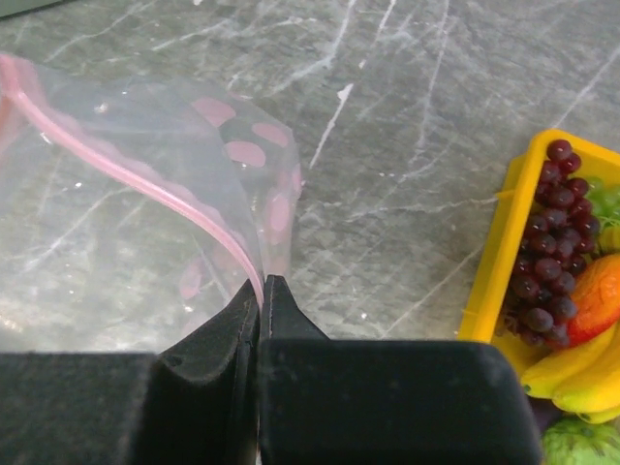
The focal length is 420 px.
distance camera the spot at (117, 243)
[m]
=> 0.394 m.
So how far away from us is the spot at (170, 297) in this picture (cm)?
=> 39.9 cm.
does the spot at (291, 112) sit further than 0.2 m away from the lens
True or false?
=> True.
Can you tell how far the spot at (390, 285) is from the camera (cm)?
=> 43.4 cm.
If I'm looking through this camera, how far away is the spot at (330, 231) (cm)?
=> 42.8 cm.
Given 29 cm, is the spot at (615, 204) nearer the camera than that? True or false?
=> False.
